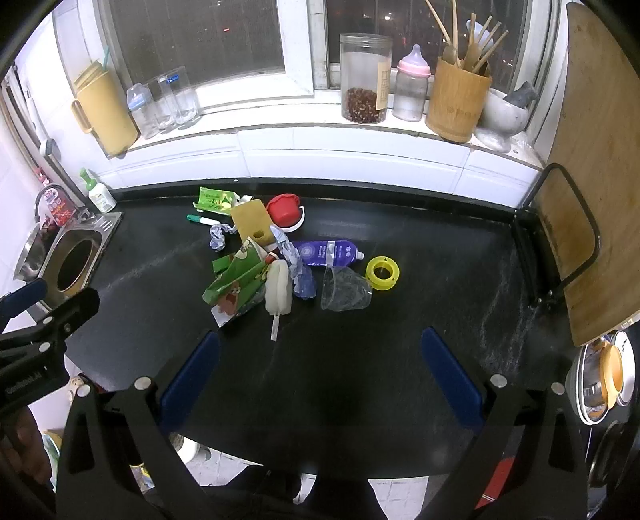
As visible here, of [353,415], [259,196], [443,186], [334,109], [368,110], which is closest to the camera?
[353,415]

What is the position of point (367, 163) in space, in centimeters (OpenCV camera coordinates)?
(8.8, -19.1, 44.4)

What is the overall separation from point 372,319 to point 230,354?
23.7 centimetres

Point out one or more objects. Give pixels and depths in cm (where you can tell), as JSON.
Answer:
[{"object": "wooden cutting board", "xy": [592, 180]}, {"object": "utensil holder", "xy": [455, 103], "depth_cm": 29.0}]

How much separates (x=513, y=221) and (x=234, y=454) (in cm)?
72.4

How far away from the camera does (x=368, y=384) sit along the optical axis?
0.33 meters

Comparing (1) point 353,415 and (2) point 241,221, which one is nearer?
(1) point 353,415

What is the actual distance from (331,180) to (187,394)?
47.7 centimetres

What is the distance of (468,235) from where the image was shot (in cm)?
45.8

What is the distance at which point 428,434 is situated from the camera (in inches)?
10.96

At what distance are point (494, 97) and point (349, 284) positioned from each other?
0.42 metres

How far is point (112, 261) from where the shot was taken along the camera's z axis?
0.46 metres

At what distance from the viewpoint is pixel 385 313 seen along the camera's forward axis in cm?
38.4

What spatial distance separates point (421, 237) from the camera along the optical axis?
1.504ft

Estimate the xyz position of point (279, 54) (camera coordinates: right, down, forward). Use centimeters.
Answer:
(-8.3, -40.2, 34.2)

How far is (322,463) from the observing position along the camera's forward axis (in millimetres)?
268

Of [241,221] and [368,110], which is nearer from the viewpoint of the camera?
[368,110]

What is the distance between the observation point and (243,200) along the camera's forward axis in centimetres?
50.5
